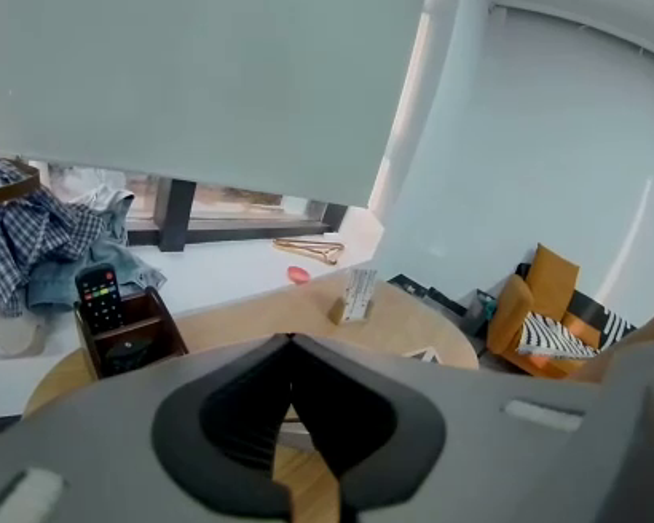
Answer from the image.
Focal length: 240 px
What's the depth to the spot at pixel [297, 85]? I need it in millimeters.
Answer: About 603 mm.
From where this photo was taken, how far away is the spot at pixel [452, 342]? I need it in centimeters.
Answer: About 67.6 cm.
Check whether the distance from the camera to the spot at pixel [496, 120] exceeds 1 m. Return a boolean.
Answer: True
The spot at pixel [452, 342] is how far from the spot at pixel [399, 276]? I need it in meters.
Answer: About 1.593 m.
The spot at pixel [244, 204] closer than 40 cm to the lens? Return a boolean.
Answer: False
